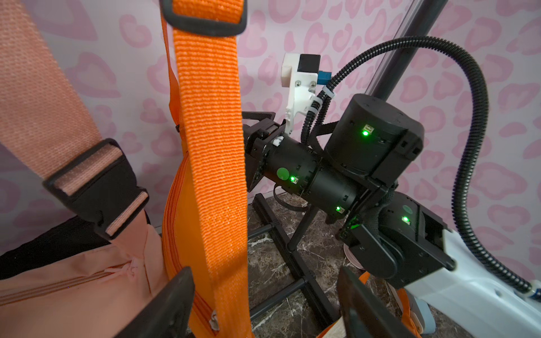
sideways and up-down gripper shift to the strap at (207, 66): 2.0 cm to the left, 8.8 cm up
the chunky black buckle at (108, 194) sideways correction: 11.4 cm to the left
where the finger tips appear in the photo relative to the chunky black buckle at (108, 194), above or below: below
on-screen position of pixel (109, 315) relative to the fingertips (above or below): below
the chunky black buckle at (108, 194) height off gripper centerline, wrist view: 1.0 cm up
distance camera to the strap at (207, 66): 6.6 cm
